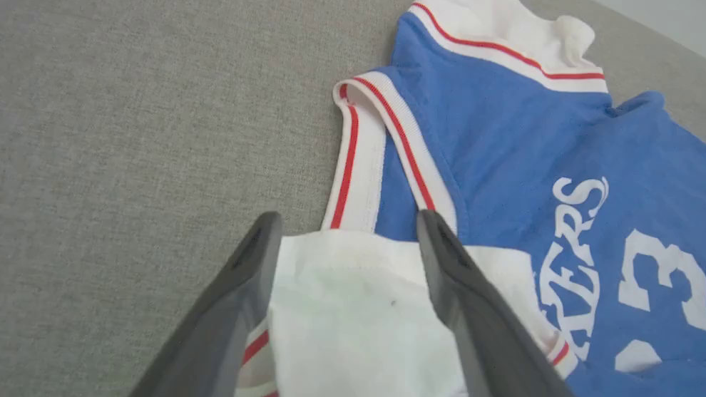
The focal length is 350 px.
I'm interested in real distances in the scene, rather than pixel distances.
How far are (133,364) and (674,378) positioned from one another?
11.07 inches

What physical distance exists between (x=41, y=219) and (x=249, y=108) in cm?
10.1

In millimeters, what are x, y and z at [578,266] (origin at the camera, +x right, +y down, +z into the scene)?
(130, 39, 205)

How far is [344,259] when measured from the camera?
158 mm

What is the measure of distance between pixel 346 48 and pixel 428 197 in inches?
4.12

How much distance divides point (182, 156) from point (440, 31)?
18.0 centimetres

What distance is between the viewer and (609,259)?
0.22m

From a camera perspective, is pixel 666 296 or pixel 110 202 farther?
pixel 666 296

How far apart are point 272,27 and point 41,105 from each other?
0.402 feet

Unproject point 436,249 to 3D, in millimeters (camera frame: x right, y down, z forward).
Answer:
(22, 13, 93)

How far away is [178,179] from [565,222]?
211 mm

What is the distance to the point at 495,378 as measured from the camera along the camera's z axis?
0.06 m

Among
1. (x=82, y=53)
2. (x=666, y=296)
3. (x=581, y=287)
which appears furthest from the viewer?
(x=666, y=296)

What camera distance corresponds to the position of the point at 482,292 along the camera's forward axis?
7.9cm

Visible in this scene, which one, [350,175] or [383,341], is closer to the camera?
[383,341]

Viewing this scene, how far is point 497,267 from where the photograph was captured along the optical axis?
7.16 inches

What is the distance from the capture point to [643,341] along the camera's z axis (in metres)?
0.21

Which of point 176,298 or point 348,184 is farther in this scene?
point 348,184

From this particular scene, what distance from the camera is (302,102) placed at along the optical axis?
0.19 metres

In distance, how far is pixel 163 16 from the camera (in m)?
0.18

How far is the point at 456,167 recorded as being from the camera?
0.662ft

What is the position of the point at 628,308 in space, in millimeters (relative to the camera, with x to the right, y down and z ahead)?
(164, 66, 211)

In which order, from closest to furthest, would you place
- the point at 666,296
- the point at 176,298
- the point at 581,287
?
the point at 176,298
the point at 581,287
the point at 666,296
